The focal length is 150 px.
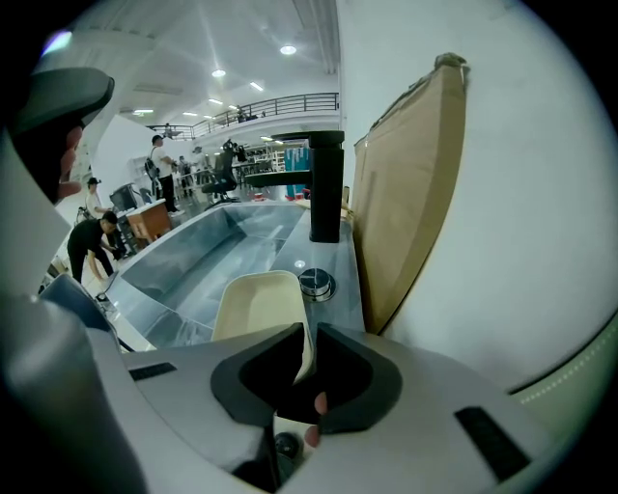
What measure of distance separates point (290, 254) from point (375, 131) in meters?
0.260

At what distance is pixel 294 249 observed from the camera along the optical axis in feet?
0.796

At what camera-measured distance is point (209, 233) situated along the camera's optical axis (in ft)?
1.503

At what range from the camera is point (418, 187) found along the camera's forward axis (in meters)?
0.084

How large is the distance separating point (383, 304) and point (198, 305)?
0.379 metres

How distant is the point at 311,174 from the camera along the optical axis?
0.203 metres

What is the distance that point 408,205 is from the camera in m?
0.101

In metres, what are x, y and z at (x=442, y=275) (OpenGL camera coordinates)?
(0.086, -0.017, -0.073)

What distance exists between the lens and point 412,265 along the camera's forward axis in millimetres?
100

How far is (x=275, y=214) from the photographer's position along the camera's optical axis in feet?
1.610

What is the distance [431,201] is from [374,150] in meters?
0.198

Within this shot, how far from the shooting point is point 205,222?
17.20 inches

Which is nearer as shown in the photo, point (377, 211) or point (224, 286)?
point (377, 211)

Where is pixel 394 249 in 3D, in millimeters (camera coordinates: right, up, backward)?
(81, 0, -127)

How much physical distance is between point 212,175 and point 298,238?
2744 mm

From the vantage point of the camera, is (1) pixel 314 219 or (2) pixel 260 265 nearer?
(1) pixel 314 219

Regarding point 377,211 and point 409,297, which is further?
point 377,211

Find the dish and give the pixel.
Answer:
(256,303)
